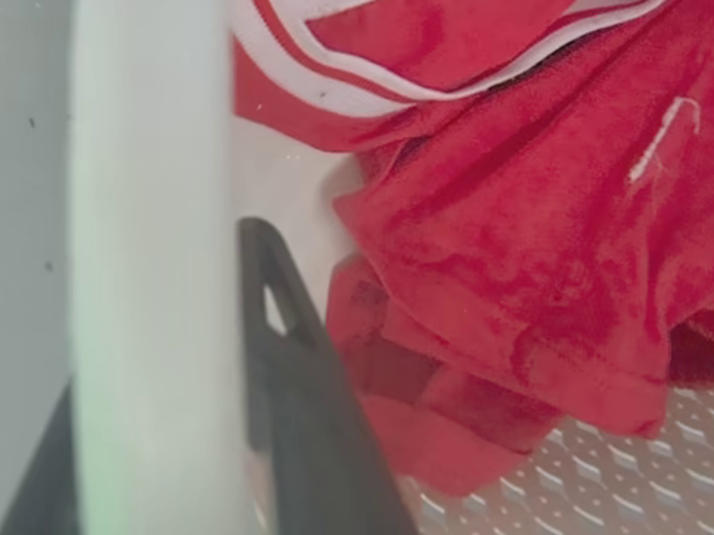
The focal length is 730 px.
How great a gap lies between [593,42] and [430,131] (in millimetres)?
51

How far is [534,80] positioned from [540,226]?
42mm

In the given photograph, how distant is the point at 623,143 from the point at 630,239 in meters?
0.026

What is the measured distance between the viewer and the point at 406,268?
0.212 m

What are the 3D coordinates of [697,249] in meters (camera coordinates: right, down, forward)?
(0.091, -0.005, 0.213)

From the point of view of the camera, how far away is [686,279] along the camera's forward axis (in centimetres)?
21.5

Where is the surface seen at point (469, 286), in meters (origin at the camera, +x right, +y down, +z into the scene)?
(0.031, 0.005, 0.213)

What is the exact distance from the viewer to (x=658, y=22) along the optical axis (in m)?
0.213

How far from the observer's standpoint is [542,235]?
0.213 meters

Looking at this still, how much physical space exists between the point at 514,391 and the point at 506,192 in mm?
57

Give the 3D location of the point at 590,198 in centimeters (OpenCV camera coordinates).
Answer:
(6.3, -2.0, 21.2)

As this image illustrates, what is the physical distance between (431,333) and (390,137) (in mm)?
58

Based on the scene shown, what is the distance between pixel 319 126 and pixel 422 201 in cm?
3.7

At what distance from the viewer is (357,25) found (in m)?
0.205

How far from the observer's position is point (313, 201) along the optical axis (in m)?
0.233

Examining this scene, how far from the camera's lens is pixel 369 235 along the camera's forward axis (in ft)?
0.711

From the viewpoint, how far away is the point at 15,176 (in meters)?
0.211

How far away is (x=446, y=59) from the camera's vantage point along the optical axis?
0.680 ft
